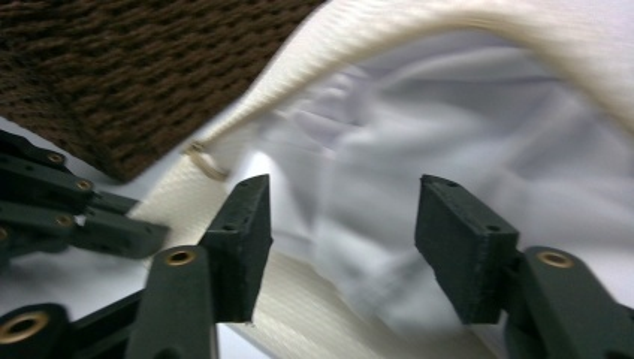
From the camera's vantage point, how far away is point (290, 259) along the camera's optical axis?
0.166 meters

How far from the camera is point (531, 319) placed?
61 millimetres

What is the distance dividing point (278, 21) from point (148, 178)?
17.6 cm

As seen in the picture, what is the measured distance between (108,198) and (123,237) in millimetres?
23

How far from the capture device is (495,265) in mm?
69

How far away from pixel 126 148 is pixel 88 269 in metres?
0.078

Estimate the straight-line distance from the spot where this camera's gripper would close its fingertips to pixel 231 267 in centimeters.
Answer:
5.2

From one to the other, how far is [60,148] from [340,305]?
0.261 m

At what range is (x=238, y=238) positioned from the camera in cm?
6.9

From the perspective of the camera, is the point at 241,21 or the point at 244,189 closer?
the point at 244,189

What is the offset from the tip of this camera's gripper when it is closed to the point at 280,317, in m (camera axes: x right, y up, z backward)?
(-0.025, -0.056, -0.034)

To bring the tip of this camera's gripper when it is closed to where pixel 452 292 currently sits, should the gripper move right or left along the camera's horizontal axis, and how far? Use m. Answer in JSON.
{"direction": "right", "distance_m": 0.024}

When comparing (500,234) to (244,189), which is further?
(244,189)

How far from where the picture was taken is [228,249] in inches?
2.73

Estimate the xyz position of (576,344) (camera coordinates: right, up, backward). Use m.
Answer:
(0.038, -0.024, -0.047)

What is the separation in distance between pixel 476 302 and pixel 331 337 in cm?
7.7

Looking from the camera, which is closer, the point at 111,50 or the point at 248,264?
the point at 248,264

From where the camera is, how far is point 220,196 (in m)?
0.177

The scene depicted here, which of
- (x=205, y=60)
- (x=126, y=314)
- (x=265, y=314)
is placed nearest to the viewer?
(x=126, y=314)

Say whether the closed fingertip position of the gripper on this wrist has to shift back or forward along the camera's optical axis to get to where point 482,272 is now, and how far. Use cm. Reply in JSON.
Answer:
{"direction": "back", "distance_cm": 4.3}

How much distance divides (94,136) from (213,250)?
0.567ft

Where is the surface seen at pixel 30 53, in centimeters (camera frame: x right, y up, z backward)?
(-14.2, 6.2, -16.0)

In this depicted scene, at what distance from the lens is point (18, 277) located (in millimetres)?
179

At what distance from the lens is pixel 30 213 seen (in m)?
0.141

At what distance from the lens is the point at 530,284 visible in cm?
6.1

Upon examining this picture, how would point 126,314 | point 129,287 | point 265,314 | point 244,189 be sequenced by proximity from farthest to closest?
point 129,287
point 265,314
point 244,189
point 126,314

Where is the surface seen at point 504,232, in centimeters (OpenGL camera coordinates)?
(4.0, -1.1, -6.8)
